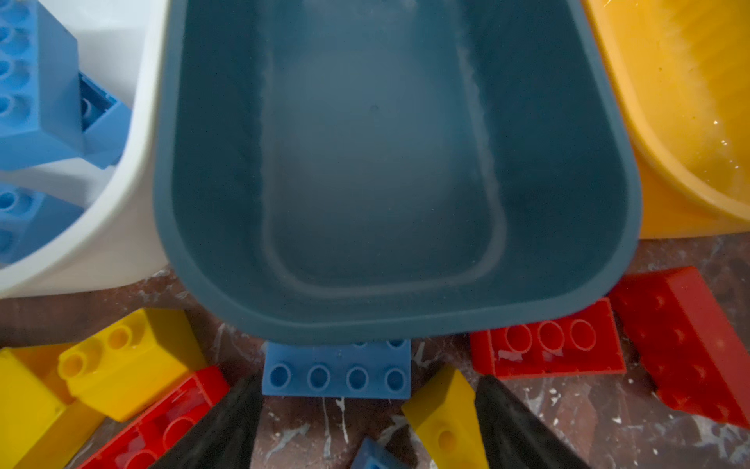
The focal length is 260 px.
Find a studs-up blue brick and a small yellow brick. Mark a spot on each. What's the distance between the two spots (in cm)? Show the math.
Studs-up blue brick: at (368, 368), depth ≈ 11.6 cm
Small yellow brick: at (438, 411), depth ≈ 10.7 cm
Difference across the image ≈ 3.1 cm
Depth difference = 11.6 - 10.7 = 0.9 cm
Total distance = √(difference across the image² + depth difference²) = √(3.1² + 0.9²) = 3.2 cm
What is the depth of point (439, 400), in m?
0.112
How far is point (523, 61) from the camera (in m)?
0.136
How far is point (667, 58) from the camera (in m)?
0.202
